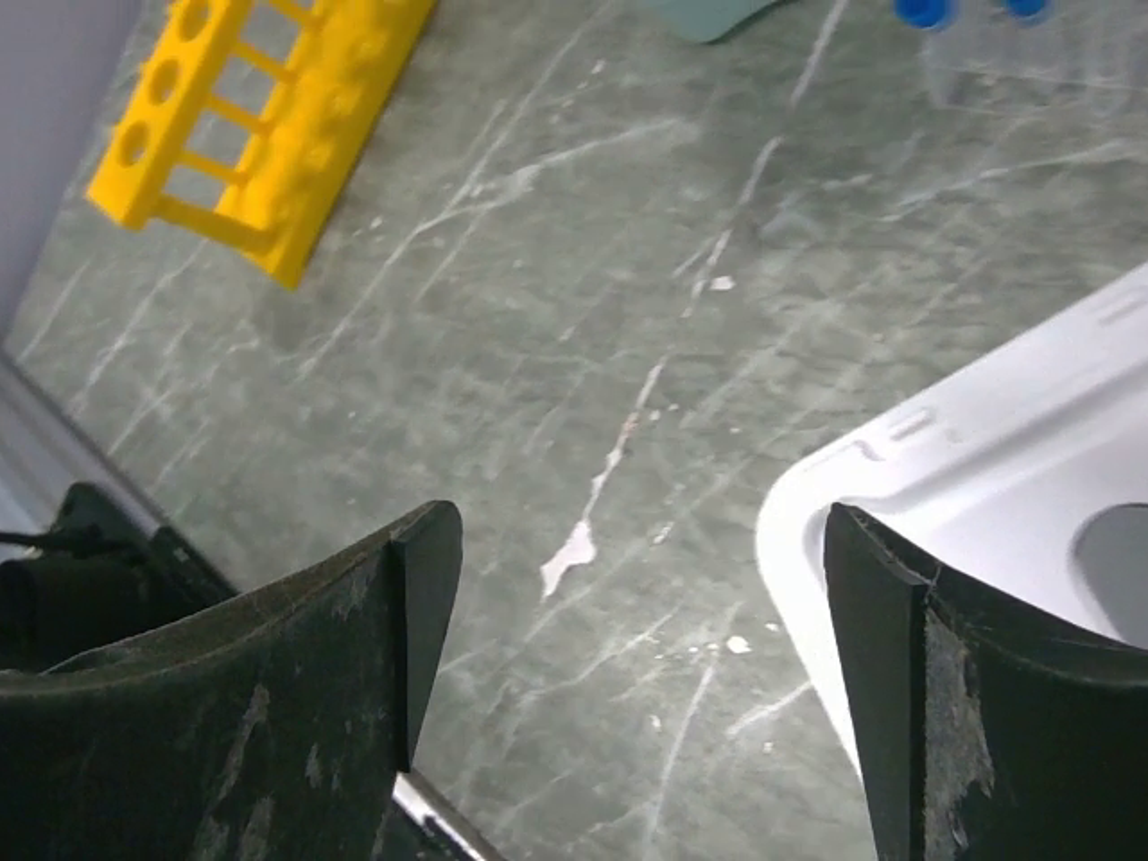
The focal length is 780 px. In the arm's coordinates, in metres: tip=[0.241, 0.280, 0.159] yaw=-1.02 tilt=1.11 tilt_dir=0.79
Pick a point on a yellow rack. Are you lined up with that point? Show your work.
Yellow rack: at (336, 72)
Spot straight below the gripper: (833, 547)
Offset right in the picture ≈ -0.254 m
Offset up in the picture ≈ 0.255 m
Picture right, in the arm's axes = (cos(yaw), sin(yaw)) = (cos(-1.02), sin(-1.02)) = (0.523, -0.852)
Picture up, in the arm's axes = (-sin(yaw), cos(yaw)) = (0.852, 0.523)
Move = offset right * picture right + offset up * picture up = -0.254 * (0.523, -0.852) + 0.255 * (0.852, 0.523) = (0.084, 0.350) m
New position = tip + move = (0.241, 0.280) + (0.084, 0.350) = (0.325, 0.630) m
Distance to move = sqrt(0.084^2 + 0.350^2) = 0.360 m
Lined up (within 0.02 m)? 0.360 >= 0.02, so no
